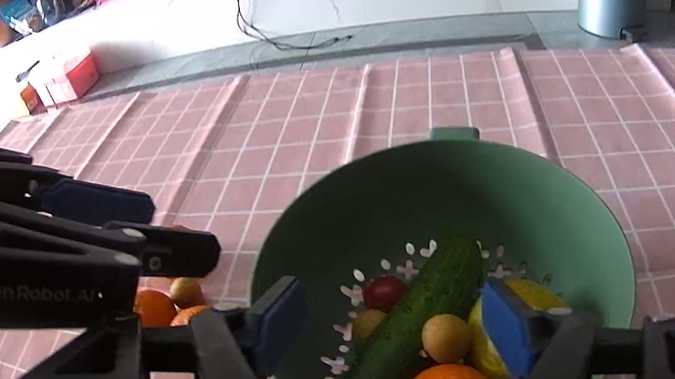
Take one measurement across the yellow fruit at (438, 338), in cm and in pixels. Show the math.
True size ≈ 2.4 cm
Edges: (421, 338), (471, 338)
Size in the image = 471 − 421 = 50 px
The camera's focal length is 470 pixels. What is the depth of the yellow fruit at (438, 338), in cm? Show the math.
Depth = focal length × true size / size in the image = 470 × 2.4 / 50 = 22.6 cm
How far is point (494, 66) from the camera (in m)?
0.521
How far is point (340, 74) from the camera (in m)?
0.552
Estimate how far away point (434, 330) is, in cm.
21.7
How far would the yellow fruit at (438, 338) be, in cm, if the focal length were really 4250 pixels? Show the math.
Depth = focal length × true size / size in the image = 4250 × 2.4 / 50 = 204.0 cm
